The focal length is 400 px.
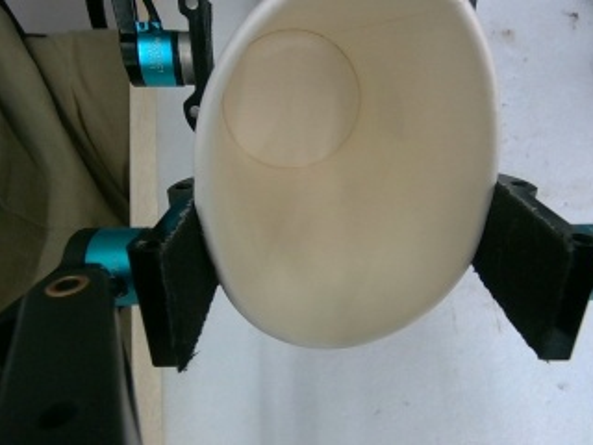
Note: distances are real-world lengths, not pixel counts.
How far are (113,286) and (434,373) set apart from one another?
0.162 meters

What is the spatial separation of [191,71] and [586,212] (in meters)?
0.220

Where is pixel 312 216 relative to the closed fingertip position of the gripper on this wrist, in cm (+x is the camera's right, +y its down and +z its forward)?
(-0.8, -0.9, 3.4)

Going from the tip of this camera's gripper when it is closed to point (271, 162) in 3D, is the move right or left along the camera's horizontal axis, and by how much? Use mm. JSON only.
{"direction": "left", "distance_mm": 24}

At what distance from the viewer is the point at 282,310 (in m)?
0.103

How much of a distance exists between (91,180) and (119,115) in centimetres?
5.9

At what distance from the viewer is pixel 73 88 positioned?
307mm

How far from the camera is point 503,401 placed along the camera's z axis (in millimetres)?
190

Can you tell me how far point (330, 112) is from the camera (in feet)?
0.513

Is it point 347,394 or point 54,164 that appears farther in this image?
point 54,164

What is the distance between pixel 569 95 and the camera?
0.234 meters

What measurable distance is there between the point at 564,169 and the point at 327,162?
0.152 m

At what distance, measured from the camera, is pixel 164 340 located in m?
0.081

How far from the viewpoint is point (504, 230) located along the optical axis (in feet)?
0.313

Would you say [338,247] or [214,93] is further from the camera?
[338,247]

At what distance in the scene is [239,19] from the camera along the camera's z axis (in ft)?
0.750

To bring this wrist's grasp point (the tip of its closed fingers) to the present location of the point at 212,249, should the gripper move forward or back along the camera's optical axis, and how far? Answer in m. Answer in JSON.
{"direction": "back", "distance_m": 0.019}

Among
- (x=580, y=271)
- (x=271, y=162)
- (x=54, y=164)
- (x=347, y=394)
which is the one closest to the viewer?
(x=580, y=271)

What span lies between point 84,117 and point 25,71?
1.76 inches

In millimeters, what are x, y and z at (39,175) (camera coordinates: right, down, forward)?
(-171, -32, 275)

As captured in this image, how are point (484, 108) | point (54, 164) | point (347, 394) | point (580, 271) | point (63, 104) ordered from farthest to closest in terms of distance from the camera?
point (63, 104)
point (54, 164)
point (347, 394)
point (484, 108)
point (580, 271)

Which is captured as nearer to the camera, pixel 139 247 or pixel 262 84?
pixel 139 247

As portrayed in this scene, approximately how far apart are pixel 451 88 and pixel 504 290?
0.052m

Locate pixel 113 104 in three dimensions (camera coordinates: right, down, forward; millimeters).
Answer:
(-139, -90, 313)

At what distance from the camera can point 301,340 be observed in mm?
100

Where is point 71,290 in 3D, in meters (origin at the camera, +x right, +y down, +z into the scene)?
(-0.039, 0.012, 0.071)

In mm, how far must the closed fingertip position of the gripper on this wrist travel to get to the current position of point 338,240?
24
